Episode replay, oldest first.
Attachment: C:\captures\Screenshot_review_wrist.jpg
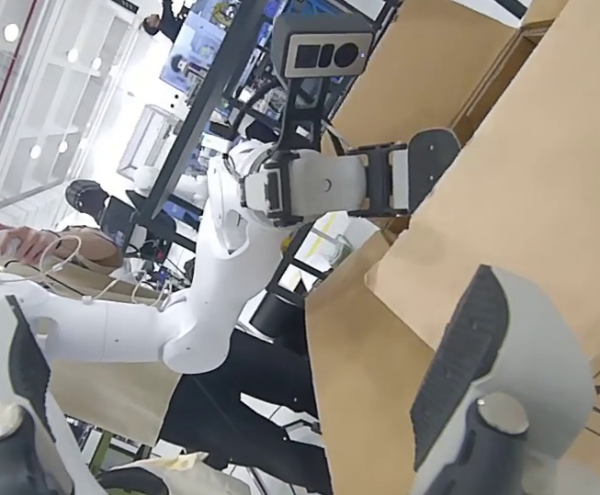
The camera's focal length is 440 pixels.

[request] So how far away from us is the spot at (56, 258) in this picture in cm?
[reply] 100.1 centimeters.
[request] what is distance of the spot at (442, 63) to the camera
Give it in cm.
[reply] 47.0 centimeters.
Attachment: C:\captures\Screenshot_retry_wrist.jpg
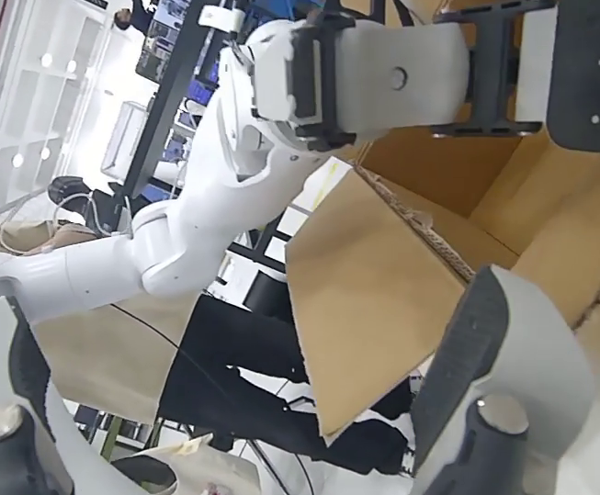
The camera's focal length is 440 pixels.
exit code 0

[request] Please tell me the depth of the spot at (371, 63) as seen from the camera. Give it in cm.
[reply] 18.6 centimeters.
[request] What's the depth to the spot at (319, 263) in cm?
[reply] 40.5 centimeters.
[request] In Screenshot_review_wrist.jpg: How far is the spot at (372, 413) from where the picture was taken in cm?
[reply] 32.2 centimeters.
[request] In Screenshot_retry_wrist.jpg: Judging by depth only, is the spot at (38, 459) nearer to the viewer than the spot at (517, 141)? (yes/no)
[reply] Yes.
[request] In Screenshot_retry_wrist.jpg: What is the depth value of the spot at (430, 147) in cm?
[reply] 51.4 centimeters.
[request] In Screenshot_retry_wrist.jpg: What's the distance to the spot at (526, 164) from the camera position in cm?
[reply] 49.6 centimeters.
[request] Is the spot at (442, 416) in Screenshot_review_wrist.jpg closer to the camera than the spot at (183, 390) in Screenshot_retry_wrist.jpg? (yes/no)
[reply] Yes.
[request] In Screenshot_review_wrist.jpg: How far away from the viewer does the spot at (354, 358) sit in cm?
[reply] 38.4 centimeters.
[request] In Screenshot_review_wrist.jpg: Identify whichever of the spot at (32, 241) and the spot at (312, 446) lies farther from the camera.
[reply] The spot at (312, 446).
